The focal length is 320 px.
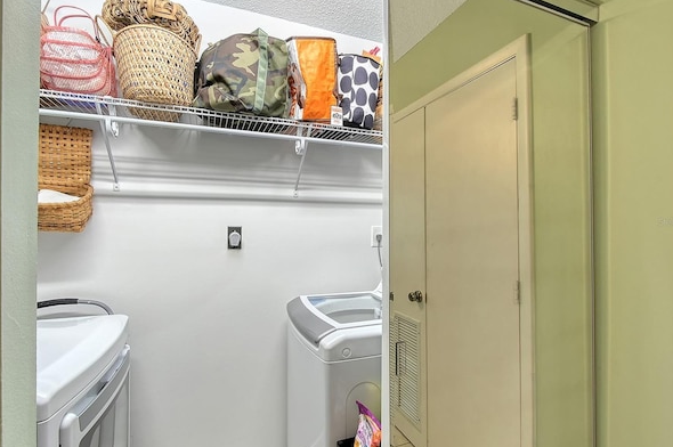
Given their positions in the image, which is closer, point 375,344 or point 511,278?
point 511,278

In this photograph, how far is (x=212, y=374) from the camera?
1.67m

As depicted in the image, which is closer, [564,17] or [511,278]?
[564,17]

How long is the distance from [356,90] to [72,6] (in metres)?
1.31

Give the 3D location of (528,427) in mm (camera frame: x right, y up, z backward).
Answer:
(620, -656, -1043)

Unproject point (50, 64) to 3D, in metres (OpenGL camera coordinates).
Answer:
(-1.04, 0.58, -1.16)

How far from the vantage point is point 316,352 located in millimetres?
1291

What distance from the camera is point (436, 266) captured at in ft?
4.26

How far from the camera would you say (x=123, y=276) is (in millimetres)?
1525

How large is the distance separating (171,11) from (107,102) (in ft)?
1.43

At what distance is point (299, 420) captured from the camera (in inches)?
59.9

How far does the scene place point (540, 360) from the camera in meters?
1.02

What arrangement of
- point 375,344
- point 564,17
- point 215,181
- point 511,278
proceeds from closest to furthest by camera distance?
point 564,17, point 511,278, point 375,344, point 215,181

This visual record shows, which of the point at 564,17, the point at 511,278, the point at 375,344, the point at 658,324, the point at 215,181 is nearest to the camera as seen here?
the point at 658,324

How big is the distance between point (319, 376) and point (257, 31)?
4.82 feet

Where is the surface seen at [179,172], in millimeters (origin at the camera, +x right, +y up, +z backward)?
(-788, 255, -1606)

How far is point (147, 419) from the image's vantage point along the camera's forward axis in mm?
1549

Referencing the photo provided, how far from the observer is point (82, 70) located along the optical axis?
3.93 feet

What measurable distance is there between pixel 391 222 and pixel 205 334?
46.9 inches

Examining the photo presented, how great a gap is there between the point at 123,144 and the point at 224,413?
144 cm

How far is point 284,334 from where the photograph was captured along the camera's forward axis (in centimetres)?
179

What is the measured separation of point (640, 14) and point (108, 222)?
2.01 m

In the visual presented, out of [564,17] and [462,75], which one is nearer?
[564,17]
